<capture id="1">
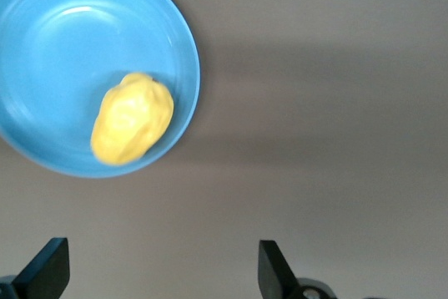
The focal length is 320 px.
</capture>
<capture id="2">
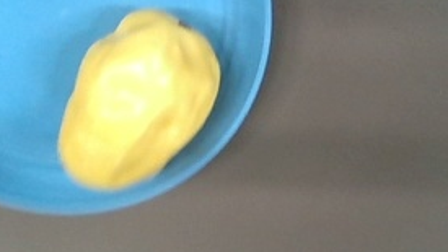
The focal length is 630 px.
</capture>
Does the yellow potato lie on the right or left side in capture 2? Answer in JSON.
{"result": "left"}
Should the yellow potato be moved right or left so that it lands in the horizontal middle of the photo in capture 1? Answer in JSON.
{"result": "right"}
